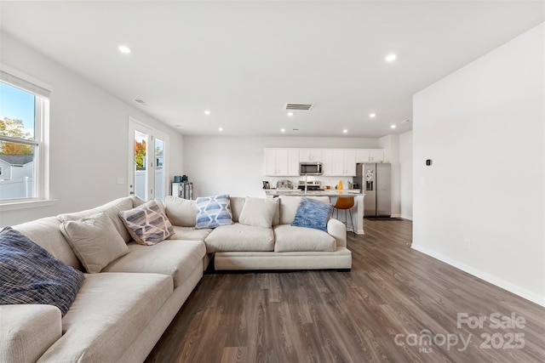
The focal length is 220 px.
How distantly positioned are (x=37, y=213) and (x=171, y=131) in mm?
4078

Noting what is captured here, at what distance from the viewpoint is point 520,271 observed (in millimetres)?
2203

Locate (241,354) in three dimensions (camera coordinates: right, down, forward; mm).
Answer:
(-207, 1159, 1450)

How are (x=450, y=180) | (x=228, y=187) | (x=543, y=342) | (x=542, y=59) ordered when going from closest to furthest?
(x=543, y=342)
(x=542, y=59)
(x=450, y=180)
(x=228, y=187)

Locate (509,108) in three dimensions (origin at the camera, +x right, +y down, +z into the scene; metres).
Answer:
(2.53, -0.78, 2.32)

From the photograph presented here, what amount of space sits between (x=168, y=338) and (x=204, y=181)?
5.84 meters

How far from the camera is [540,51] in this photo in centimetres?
207

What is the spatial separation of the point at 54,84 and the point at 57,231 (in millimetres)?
2155

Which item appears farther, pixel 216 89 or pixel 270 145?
pixel 270 145

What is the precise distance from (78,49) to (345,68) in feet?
10.1

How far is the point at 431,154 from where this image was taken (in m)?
3.32

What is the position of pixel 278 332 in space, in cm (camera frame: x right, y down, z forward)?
(4, 116, 166)

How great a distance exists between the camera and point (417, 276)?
2607mm

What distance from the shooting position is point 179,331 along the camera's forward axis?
167cm

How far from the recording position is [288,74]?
2.91 m

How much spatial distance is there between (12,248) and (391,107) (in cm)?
519

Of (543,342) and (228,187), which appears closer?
(543,342)

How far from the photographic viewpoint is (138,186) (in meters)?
4.70

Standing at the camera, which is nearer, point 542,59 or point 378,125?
point 542,59

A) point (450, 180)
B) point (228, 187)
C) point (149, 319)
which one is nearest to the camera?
point (149, 319)

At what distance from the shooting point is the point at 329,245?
107 inches

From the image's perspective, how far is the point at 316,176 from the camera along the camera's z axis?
7168mm

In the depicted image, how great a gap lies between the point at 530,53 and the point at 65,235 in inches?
175
